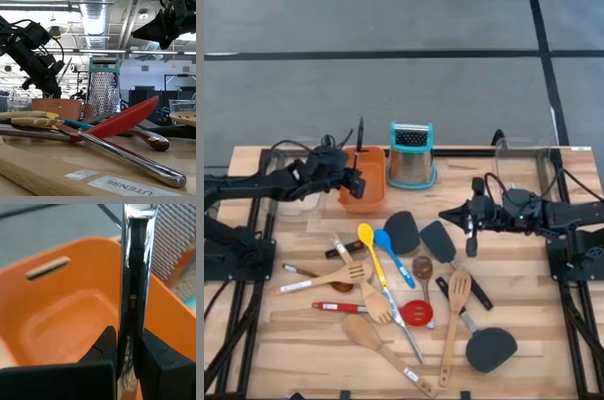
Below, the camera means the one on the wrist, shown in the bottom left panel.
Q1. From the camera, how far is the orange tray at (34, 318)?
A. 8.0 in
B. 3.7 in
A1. A

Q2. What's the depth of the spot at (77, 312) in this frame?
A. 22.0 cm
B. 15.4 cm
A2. A

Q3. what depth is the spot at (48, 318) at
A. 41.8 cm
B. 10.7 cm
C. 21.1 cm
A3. C

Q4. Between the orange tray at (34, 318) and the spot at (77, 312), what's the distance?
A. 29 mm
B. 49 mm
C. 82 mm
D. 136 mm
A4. B

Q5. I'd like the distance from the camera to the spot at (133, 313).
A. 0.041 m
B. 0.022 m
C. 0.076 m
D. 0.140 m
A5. C

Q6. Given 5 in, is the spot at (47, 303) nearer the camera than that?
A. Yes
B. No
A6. B

